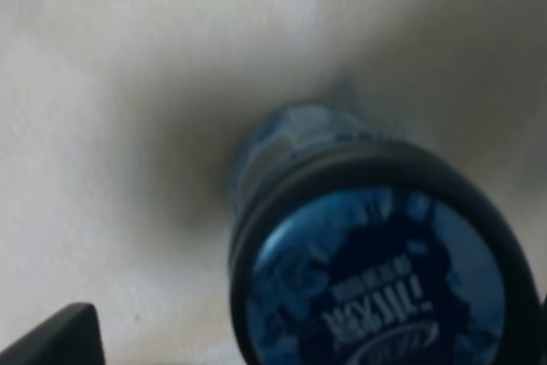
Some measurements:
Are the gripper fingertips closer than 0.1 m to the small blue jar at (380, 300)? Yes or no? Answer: Yes
